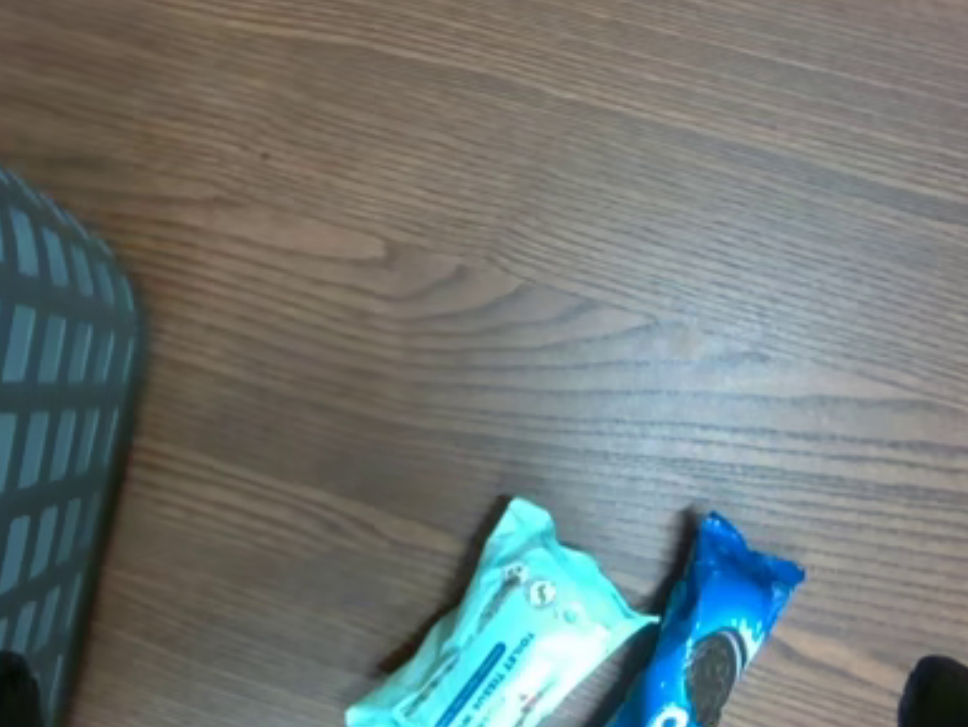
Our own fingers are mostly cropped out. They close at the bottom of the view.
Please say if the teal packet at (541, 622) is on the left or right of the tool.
right

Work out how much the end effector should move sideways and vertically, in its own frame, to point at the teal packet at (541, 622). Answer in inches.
right: 1.4in; down: 6.6in

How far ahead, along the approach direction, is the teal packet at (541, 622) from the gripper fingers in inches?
8.2in

